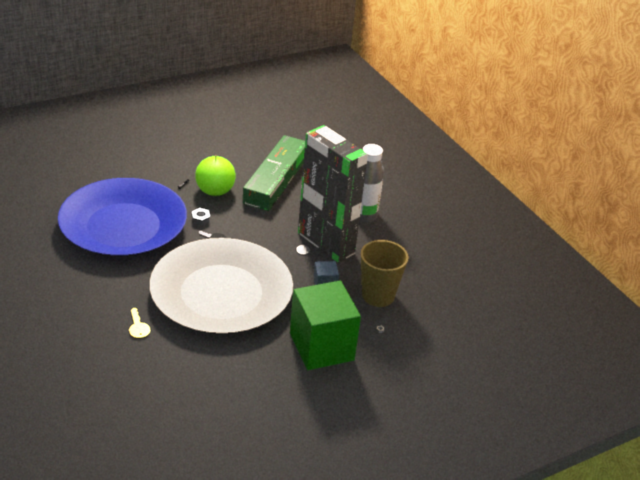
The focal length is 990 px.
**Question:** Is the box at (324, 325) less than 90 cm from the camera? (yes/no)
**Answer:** No

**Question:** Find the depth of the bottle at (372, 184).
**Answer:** Approx. 157 cm

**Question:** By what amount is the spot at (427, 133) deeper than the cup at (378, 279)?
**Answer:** Approx. 43 cm

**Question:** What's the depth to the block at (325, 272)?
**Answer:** Approx. 146 cm

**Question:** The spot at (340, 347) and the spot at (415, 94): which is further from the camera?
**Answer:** The spot at (415, 94)

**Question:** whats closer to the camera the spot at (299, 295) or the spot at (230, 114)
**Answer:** The spot at (299, 295)

